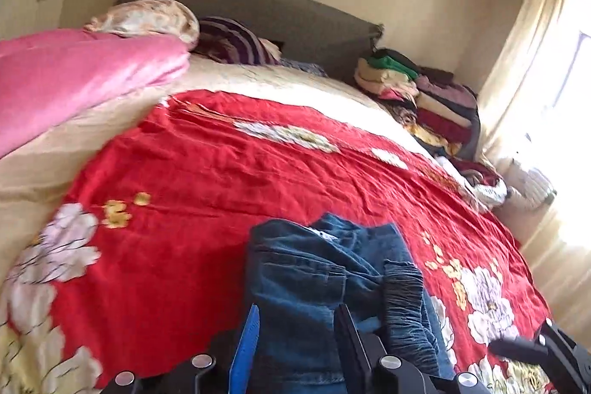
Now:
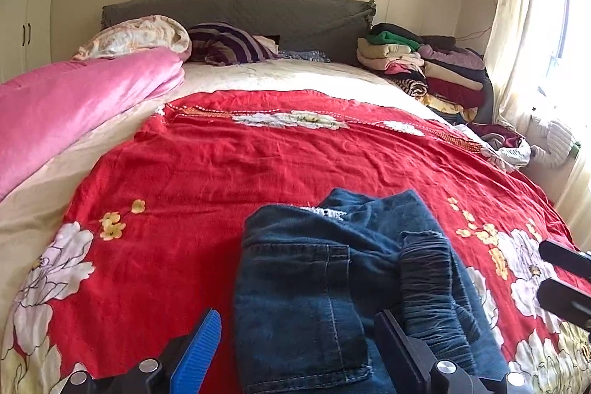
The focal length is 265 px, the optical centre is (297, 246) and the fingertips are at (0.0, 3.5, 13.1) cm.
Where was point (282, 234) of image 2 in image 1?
[289, 247]
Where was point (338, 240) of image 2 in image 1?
[332, 260]
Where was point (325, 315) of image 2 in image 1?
[326, 321]
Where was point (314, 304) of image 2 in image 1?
[316, 310]
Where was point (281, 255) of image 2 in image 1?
[288, 265]
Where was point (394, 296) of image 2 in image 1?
[378, 307]
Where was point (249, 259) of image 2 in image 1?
[260, 264]
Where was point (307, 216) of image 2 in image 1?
[310, 235]
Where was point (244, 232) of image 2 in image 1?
[250, 240]
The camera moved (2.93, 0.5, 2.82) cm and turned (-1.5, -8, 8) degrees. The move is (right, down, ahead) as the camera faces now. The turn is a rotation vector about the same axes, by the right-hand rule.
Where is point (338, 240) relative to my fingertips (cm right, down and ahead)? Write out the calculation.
In image 1: (332, 260)
Lens distortion: small
Without the rotation = (332, 260) rotated by (1.5, 8, -8) degrees = (372, 246)
Disparity in x = 372 - 338 = 34 px
Pixels from centre = 372 - 297 = 75 px
Depth = (focal length × move right - pixels from centre × move ahead) / disparity = (265 × 2.93 - 75 × 2.82) / 34 = (776.45 - 211.5) / 34 = 564.95 / 34 = 16.6 cm
Right of the camera = (x - centre x) × depth / focal length = (338 - 297) × 16.6 / 265 = 2.6 cm
Down from the camera = (y - centre y) × depth / focal length = (240 - 246) × 16.6 / 265 = -0.4 cm
From the fingertips = (right, down, depth) - fingertips = (2.6, -0.4, 16.6) - (0.0, 3.5, 13.1) = (2.6, -3.9, 3.5) cm
Between the fingers? no
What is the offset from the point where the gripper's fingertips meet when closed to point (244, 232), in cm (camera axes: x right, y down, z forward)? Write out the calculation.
In image 1: (250, 240)
Lens distortion: small
Without the rotation = (250, 240) rotated by (1.5, 8, -8) degrees = (286, 237)
Disparity in x = 286 - 244 = 42 px
Pixels from centre = 286 - 297 = -11 px
Depth = (focal length × move right - pixels from centre × move ahead) / disparity = (265 × 2.93 - (-11) × 2.82) / 42 = (776.45 - (-31.02)) / 42 = 807.47 / 42 = 19.2 cm
Right of the camera = (x - centre x) × depth / focal length = (244 - 297) × 19.2 / 265 = -3.8 cm
Down from the camera = (y - centre y) × depth / focal length = (232 - 246) × 19.2 / 265 = -1.0 cm
From the fingertips = (right, down, depth) - fingertips = (-3.8, -1.0, 19.2) - (0.0, 3.5, 13.1) = (-3.8, -4.5, 6.1) cm
Between the fingers? no
